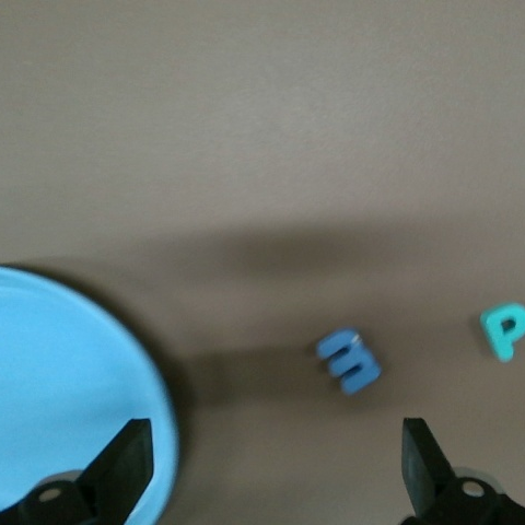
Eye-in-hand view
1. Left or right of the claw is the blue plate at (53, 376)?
Left
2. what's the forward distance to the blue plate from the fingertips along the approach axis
About 0.077 metres
